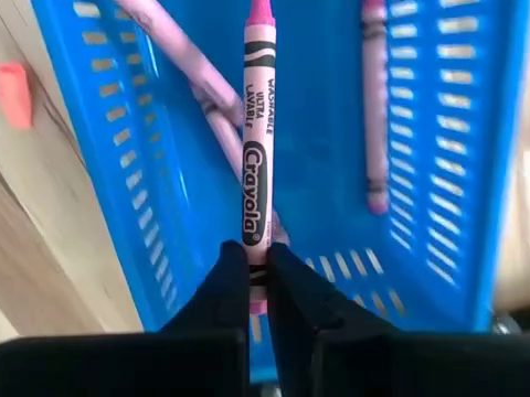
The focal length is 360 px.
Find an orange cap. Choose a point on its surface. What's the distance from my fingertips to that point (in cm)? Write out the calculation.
Where the fingertips would meet: at (264, 258), depth ≈ 10.9 cm
Orange cap: at (13, 86), depth ≈ 13.9 cm
Ahead = object depth - fingertip depth = 13.9 - 10.9 = 3.0 cm
Right of the fingertips ≈ -9.5 cm
Down from the fingertips ≈ -6.2 cm
Total distance = sqrt(ahead^2 + right^2 + down^2) = sqrt(3.0^2 + (-9.5)^2 + (-6.2)^2) = 11.7 cm
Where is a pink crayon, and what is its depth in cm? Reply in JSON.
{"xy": [371, 47], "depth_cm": 13.4}
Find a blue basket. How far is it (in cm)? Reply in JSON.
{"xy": [407, 260], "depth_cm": 14.9}
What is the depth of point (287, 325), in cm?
7.4
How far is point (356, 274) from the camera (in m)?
0.159
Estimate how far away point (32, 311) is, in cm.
18.5
